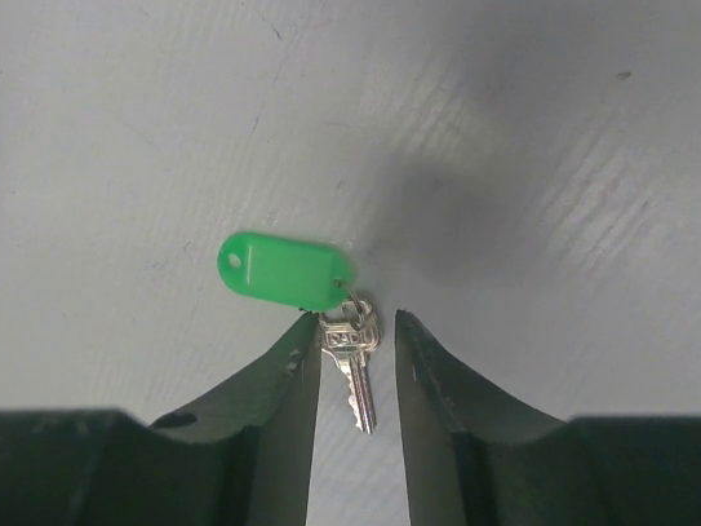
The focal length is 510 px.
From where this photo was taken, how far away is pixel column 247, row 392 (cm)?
8.9 centimeters
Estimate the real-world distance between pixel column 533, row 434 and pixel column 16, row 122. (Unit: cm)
20.9 centimeters
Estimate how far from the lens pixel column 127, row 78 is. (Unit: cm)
17.3 centimeters
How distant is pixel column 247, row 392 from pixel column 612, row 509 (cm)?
6.9 centimeters
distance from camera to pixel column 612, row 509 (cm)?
2.9 centimeters
